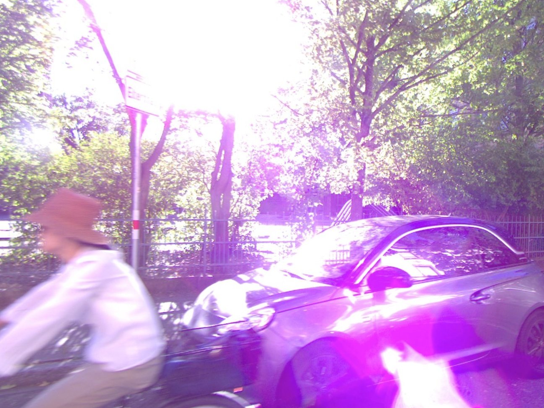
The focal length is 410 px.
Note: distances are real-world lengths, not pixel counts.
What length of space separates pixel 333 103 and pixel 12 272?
5895 mm

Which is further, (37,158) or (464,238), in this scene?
(37,158)

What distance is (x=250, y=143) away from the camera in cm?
1013

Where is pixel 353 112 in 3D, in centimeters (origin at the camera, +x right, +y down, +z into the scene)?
(186, -200, 922)

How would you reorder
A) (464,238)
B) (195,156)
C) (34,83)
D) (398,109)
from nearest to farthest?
(464,238) < (195,156) < (398,109) < (34,83)

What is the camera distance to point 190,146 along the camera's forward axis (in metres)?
9.75

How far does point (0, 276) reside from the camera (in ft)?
20.4

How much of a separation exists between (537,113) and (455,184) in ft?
15.3

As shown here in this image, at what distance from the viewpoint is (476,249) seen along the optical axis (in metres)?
3.53

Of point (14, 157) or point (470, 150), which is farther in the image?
point (470, 150)

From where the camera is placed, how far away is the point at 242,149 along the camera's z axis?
11065mm

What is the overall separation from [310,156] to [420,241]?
4830 millimetres

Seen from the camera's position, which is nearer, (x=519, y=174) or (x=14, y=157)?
(x=14, y=157)

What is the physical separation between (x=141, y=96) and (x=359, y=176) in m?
5.85

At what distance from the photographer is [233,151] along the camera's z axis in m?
9.56

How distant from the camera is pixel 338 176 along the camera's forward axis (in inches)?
348

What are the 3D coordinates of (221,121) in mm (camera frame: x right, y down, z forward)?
(-920, -1463, 7746)

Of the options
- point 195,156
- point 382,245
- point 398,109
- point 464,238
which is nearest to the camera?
point 382,245

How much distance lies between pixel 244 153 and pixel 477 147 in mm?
5388

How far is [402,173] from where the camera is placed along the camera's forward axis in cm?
895

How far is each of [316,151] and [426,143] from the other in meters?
2.55

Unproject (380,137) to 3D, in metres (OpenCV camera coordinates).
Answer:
(2.24, -1.33, 8.36)

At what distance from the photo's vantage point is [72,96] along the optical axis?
69551mm
